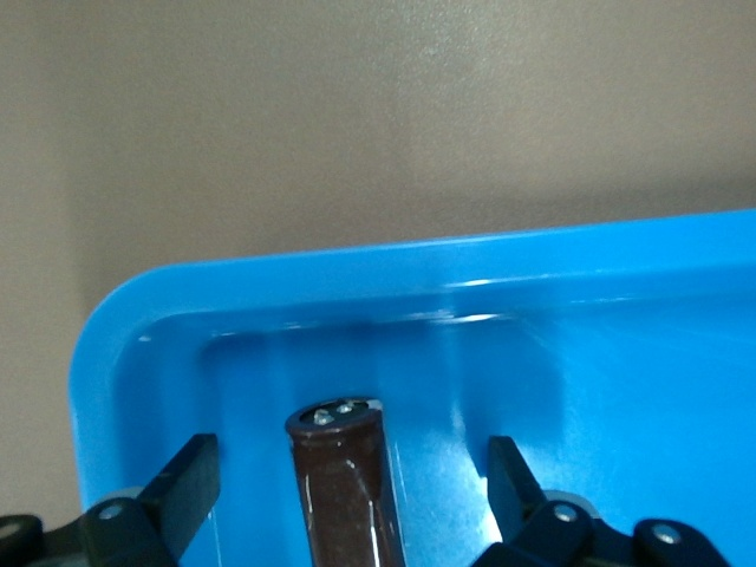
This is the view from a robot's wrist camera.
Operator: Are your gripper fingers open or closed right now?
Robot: My gripper fingers are open, with a wide gap between them.
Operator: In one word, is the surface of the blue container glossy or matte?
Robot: Glossy
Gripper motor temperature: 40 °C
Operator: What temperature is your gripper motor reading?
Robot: My gripper motor is reading 40 °C.
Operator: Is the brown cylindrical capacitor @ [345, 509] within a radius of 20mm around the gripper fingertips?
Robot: No.
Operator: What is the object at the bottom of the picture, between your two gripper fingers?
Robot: A brown cylindrical capacitor
